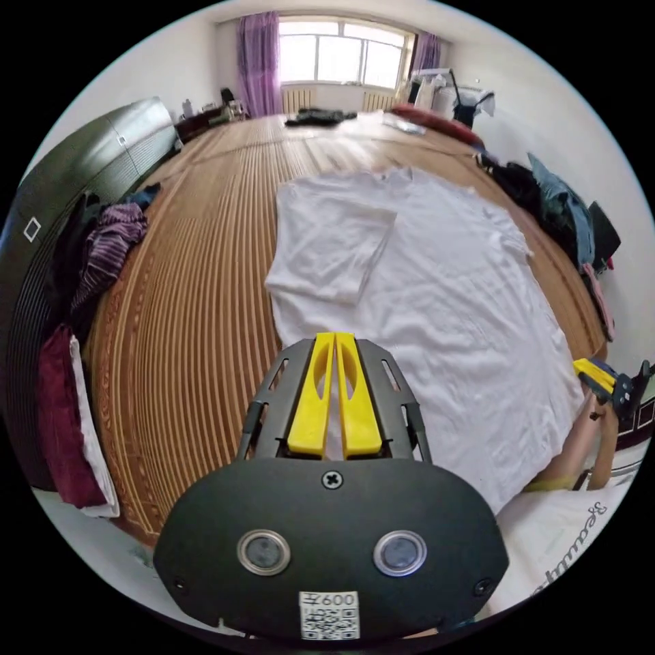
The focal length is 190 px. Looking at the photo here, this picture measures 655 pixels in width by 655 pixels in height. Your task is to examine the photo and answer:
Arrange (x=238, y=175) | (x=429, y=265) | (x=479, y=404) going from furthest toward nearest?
(x=238, y=175)
(x=429, y=265)
(x=479, y=404)

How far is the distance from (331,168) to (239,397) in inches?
43.13

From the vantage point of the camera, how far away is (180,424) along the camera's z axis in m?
0.36

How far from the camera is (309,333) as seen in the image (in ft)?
1.51

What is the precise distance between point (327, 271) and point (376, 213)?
1.145 feet

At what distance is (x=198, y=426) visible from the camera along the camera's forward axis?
0.36 metres

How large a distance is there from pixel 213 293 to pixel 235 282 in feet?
0.24

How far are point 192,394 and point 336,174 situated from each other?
104.4 cm

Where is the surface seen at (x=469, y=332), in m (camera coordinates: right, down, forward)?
(0.404, -0.006, 0.475)

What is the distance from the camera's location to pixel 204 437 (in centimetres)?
35.4

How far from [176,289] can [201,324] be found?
0.19m

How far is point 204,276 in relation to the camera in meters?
0.51

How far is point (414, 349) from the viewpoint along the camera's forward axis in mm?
453

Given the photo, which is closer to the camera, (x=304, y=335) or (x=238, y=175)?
(x=304, y=335)

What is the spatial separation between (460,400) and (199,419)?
65.0 cm

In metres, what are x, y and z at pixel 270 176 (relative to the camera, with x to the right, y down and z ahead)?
(-0.302, -0.787, 0.734)

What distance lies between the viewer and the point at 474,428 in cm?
38.2

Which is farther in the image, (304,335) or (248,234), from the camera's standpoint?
(248,234)

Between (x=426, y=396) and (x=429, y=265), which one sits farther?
(x=429, y=265)

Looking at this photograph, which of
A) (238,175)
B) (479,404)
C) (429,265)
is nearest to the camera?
(479,404)

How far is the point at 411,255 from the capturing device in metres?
0.57

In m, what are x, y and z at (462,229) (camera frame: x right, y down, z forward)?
(0.582, -0.463, 0.650)

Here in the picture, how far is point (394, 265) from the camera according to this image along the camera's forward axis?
1.809 feet
